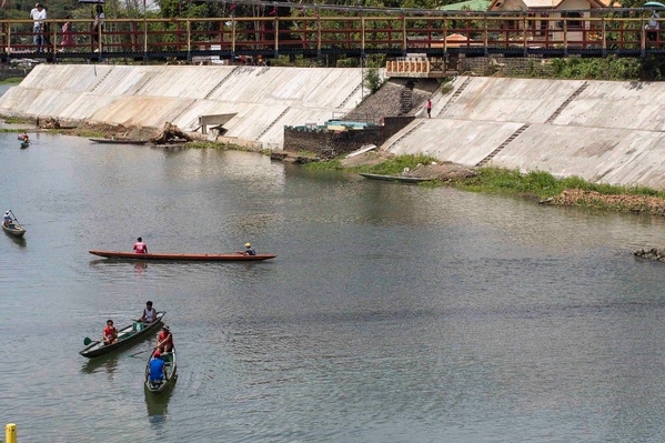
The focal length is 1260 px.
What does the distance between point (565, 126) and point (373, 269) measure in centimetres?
2518

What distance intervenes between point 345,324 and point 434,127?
3842 centimetres

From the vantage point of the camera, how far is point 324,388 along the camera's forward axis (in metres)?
29.5

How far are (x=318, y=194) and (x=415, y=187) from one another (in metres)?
5.46

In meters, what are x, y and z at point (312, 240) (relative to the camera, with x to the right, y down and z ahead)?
(-0.79, 0.74, 49.56)

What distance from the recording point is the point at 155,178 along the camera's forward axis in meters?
69.6

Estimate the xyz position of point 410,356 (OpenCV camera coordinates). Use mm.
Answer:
(1992, 3475, 32255)

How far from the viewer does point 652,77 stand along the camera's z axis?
2666 inches

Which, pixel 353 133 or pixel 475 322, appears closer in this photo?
pixel 475 322

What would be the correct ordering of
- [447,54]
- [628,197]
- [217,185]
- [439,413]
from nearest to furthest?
[439,413] < [628,197] < [217,185] < [447,54]

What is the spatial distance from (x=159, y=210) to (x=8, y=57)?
1942 centimetres

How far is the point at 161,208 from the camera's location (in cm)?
5837

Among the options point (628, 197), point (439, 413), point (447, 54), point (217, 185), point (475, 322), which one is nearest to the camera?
point (439, 413)

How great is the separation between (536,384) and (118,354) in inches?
432

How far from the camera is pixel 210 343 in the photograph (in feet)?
111

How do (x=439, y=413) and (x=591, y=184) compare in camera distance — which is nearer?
(x=439, y=413)

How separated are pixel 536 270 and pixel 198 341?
13767mm

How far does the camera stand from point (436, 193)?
61.5 m

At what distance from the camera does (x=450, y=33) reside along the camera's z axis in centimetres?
7844

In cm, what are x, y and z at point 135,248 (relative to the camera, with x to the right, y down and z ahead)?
(-721, 98, 4591)

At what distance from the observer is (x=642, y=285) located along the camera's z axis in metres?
40.4

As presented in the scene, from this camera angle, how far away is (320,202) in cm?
5924
